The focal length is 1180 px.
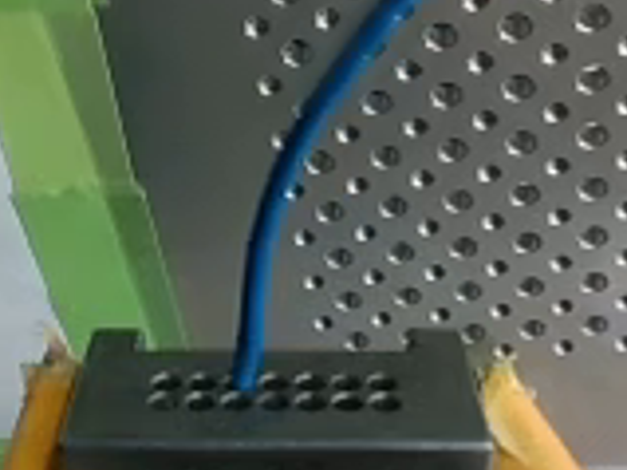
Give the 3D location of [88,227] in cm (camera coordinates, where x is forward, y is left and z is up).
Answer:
(38.7, 7.4, 0.3)

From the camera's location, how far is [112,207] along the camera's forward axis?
38.1 cm

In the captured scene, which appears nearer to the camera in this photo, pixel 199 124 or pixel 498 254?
pixel 199 124

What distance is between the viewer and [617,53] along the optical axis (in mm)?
332

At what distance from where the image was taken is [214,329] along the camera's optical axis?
0.419 m

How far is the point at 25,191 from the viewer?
1.238ft

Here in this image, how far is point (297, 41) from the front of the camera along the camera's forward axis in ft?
1.109

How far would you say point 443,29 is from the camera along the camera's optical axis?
1.095 ft

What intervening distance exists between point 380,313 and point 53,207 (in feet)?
0.385

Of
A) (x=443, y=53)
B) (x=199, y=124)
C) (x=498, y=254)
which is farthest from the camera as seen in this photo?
(x=498, y=254)

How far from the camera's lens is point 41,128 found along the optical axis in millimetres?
360

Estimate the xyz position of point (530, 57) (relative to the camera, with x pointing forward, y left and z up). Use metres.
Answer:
(0.335, -0.060, 0.049)

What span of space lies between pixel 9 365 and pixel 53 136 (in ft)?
0.376

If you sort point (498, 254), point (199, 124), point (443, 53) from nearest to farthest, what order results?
point (443, 53)
point (199, 124)
point (498, 254)

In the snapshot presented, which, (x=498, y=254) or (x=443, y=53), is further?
(x=498, y=254)

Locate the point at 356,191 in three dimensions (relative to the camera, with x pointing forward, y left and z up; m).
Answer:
(0.372, -0.014, 0.014)

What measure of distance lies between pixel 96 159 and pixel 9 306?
0.079m

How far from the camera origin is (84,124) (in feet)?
1.175

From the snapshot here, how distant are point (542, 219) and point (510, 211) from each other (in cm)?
1.0

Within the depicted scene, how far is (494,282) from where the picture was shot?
39.4 cm

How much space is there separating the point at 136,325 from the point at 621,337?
167mm

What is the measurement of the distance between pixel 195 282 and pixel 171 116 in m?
0.070
